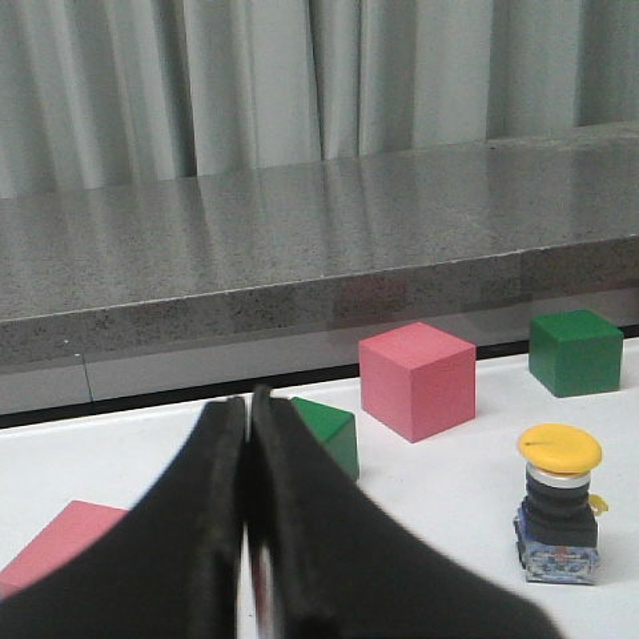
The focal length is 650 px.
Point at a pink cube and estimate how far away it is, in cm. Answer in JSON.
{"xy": [418, 369], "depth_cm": 45.6}
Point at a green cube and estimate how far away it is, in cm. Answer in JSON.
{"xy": [574, 346], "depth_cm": 49.3}
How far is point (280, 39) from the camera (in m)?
1.069
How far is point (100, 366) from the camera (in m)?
0.557
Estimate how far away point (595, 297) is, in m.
0.566
